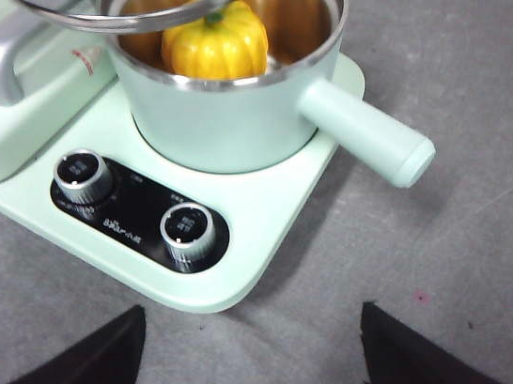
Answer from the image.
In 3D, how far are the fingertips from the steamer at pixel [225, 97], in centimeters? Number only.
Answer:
15.3
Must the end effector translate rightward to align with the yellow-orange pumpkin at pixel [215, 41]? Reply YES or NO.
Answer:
NO
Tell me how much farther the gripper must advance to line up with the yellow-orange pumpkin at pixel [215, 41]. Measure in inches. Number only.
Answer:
8.8
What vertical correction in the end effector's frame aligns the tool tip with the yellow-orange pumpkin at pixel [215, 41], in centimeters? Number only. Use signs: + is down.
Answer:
-7.9
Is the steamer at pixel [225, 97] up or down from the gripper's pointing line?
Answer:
up
